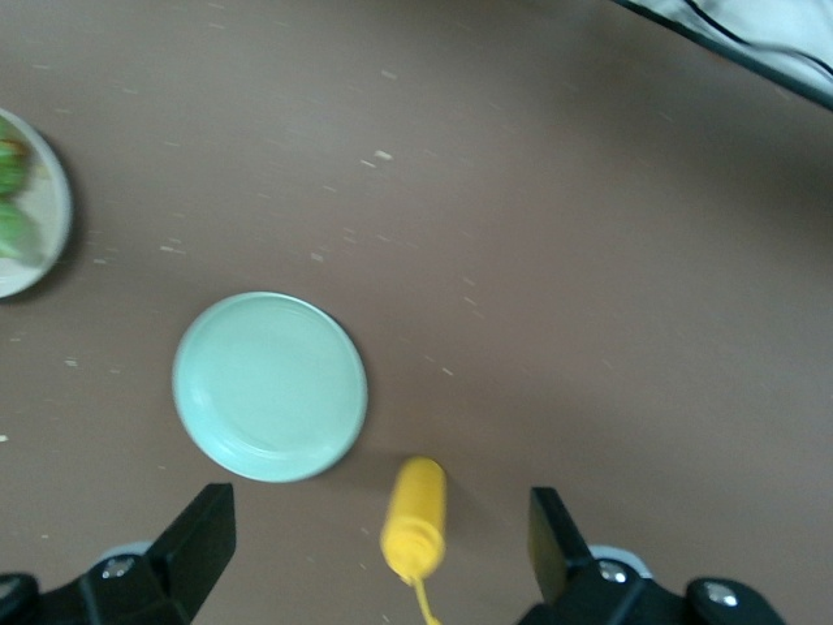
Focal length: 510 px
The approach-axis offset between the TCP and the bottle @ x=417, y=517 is 234 millimetres.
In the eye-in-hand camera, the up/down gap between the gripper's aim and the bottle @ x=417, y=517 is 135 millimetres down.
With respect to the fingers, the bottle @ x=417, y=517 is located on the right.
